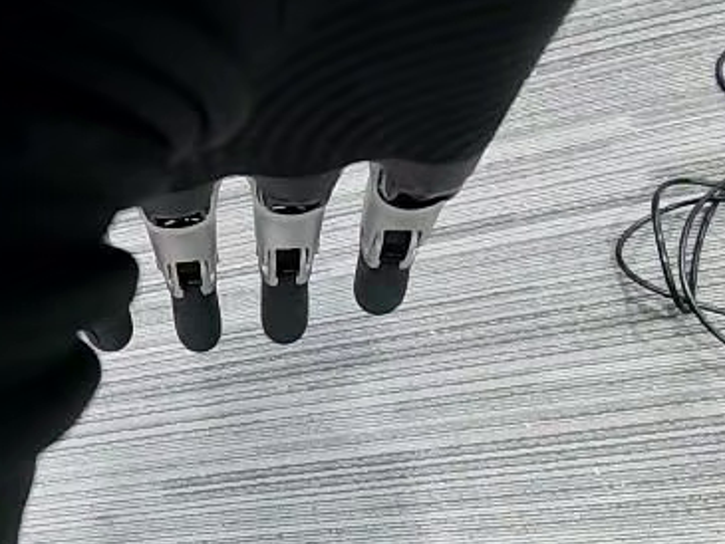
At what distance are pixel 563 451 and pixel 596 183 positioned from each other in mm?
246

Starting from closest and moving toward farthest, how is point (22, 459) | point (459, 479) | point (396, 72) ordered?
point (22, 459) < point (396, 72) < point (459, 479)

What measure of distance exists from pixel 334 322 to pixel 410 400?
102 mm

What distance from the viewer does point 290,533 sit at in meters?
0.562

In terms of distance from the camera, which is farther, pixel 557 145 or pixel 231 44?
pixel 557 145

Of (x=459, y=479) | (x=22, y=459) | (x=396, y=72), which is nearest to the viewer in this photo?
(x=22, y=459)

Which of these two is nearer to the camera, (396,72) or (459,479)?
(396,72)

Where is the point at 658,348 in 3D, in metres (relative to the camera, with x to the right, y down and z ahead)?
(0.248, 0.070, 0.603)

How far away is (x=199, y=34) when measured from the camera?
6.2cm

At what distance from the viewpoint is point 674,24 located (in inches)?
27.31

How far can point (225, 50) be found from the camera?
67mm

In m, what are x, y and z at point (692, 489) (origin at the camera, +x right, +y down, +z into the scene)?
(0.270, 0.185, 0.573)

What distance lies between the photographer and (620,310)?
613mm

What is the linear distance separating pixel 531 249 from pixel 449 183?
20.44 inches

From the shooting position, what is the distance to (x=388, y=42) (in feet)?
0.259

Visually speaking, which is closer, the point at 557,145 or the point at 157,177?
the point at 157,177

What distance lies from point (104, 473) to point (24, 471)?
601 millimetres

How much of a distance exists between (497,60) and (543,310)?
0.550 metres

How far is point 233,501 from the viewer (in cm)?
57.0

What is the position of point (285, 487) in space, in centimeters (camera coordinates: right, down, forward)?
(-7.0, 20.4, 57.3)

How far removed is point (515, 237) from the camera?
2.080 feet

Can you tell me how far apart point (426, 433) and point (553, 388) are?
11.6 cm

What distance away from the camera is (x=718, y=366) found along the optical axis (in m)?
0.598
